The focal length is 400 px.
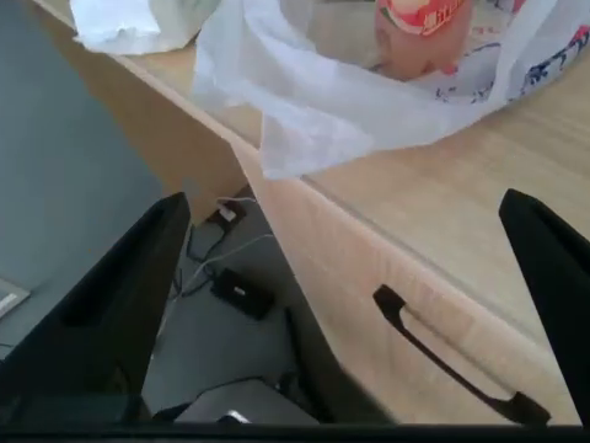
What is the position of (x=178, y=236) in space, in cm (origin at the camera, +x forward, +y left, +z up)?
(11.7, 3.3, -0.4)

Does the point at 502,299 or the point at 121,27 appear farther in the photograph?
the point at 121,27

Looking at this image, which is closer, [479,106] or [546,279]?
[546,279]

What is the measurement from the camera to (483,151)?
282mm

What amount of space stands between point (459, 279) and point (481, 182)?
76mm

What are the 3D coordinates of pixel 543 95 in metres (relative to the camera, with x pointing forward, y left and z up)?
(0.303, -0.196, 0.100)

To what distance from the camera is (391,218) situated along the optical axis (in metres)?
0.27

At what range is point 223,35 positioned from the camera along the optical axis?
0.856 feet

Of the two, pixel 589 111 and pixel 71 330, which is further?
pixel 589 111

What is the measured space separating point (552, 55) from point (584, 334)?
0.29 m

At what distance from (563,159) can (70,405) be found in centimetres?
31.3

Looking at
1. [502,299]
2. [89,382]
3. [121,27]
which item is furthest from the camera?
[121,27]

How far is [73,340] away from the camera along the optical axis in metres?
0.07

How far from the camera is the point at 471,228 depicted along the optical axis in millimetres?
253

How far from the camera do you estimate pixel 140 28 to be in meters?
0.36

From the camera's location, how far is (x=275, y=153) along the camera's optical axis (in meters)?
0.23

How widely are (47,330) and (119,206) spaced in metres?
1.59

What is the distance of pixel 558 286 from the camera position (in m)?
0.09

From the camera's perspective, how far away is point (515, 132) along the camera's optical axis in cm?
28.7

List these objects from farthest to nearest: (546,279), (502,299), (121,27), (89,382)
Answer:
1. (121,27)
2. (502,299)
3. (546,279)
4. (89,382)

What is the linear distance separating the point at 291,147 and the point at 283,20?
0.394 feet

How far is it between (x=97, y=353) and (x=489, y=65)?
0.953 feet

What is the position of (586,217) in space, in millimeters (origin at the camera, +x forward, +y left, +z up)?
(244, -187, 3)
